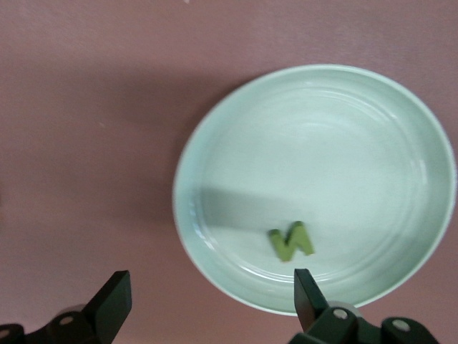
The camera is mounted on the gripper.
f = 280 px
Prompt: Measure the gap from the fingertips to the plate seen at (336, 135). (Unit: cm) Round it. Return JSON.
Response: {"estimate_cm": 13}

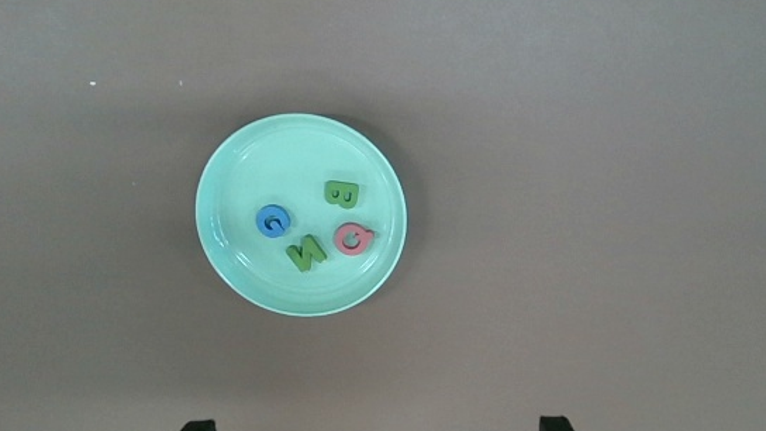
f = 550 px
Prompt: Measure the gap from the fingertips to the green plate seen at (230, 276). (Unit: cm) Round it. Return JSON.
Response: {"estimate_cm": 40}

